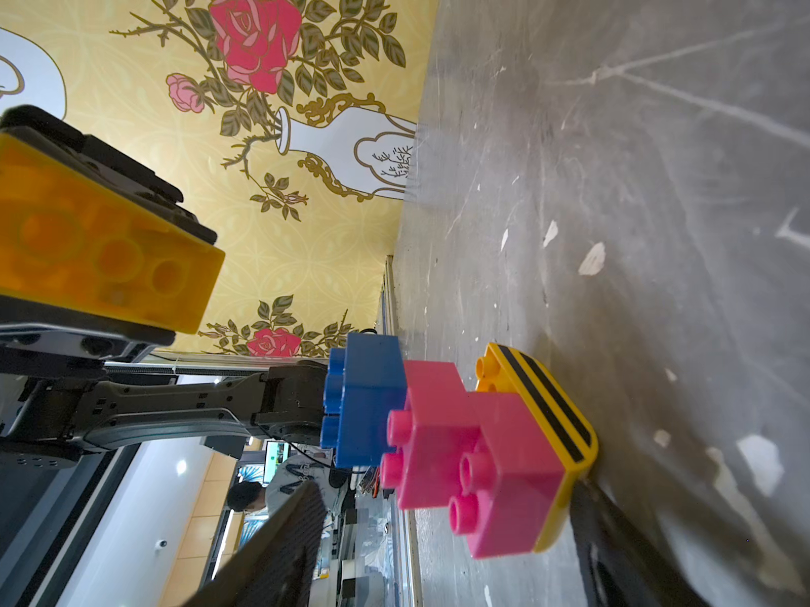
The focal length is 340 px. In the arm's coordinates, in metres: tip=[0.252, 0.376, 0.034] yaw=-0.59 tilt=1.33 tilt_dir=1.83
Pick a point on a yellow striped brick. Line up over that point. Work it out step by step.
Yellow striped brick: pixel (549, 415)
Spot straight below the gripper: (443, 500)
Offset right in the image ≈ 0.017 m
Offset up in the image ≈ 0.023 m
Image right, in the arm's axes = (cos(yaw), sin(yaw)) = (cos(-0.59), sin(-0.59)) = (0.831, -0.556)
Image up, in the arm's axes = (-sin(yaw), cos(yaw)) = (0.556, 0.831)
Move = offset right × image right + offset up × image up = 0.017 × (0.831, -0.556) + 0.023 × (0.556, 0.831) = (0.027, 0.010) m
Target = tip + move = (0.252, 0.376) + (0.027, 0.010) = (0.279, 0.386) m
Length of the move = √(0.027² + 0.010²) = 0.029 m
Lined up already (within 0.02 m)? 0.029 ≥ 0.02, so no
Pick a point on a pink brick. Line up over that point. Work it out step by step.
Pink brick: pixel (470, 458)
Spot straight below the gripper: (443, 500)
Offset right in the image ≈ 0.021 m
Offset up in the image ≈ 0.014 m
Image right, in the arm's axes = (cos(yaw), sin(yaw)) = (cos(-0.59), sin(-0.59)) = (0.831, -0.556)
Image up, in the arm's axes = (-sin(yaw), cos(yaw)) = (0.556, 0.831)
Move = offset right × image right + offset up × image up = 0.021 × (0.831, -0.556) + 0.014 × (0.556, 0.831) = (0.025, 0.000) m
Target = tip + move = (0.252, 0.376) + (0.025, 0.000) = (0.277, 0.376) m
Length of the move = √(0.025² + 0.000²) = 0.025 m
Lined up already (within 0.02 m)? 0.025 ≥ 0.02, so no
